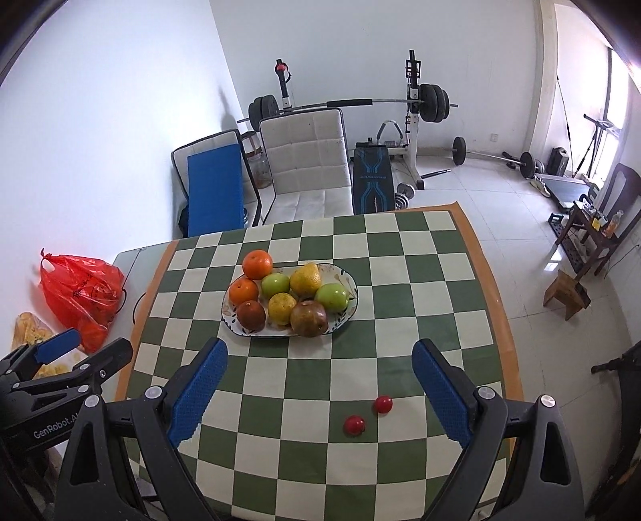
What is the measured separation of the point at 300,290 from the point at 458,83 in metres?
2.356

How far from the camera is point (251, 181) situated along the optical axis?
1178mm

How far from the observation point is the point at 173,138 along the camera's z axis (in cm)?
102.3

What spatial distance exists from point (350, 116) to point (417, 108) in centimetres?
61.6

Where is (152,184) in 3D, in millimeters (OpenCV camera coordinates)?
(-784, -415, 920)

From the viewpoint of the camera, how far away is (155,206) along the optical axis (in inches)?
37.68

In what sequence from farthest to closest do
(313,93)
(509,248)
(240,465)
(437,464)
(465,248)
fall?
(313,93)
(509,248)
(465,248)
(240,465)
(437,464)

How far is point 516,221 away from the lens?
1.442m

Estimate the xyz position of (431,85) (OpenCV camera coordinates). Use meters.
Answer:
(0.817, -1.351, 1.268)

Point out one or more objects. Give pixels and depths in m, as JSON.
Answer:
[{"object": "checked cloth", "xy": [401, 321], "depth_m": 0.434}]

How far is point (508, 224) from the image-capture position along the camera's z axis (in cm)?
144.2

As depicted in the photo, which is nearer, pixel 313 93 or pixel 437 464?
pixel 437 464

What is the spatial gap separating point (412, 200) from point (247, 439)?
1788 mm

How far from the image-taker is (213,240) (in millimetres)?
655

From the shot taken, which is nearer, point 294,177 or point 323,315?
point 323,315

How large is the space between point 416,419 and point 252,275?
0.399 metres

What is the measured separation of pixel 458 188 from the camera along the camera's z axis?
1.744 meters

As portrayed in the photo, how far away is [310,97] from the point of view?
5.692 ft
